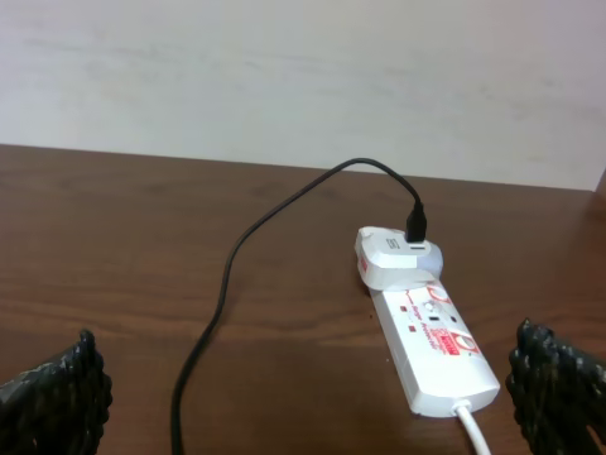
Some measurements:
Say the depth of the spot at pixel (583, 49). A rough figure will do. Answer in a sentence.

The z-distance from the camera to the spot at pixel (583, 49) is 57 cm.

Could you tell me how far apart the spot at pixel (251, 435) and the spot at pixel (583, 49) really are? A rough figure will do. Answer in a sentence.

The distance of the spot at pixel (251, 435) from the spot at pixel (583, 49) is about 65 cm.

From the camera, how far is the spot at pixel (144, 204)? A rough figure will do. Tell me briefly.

The depth of the spot at pixel (144, 204) is 48 cm.

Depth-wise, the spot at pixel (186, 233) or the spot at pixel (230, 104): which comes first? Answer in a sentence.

For the spot at pixel (186, 233) versus the spot at pixel (230, 104), closer to the camera is the spot at pixel (186, 233).

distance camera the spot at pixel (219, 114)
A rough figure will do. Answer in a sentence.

The spot at pixel (219, 114) lies at roughly 57 cm from the camera.

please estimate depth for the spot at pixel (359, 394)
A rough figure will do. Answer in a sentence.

In camera coordinates, the spot at pixel (359, 394) has a depth of 29 cm.

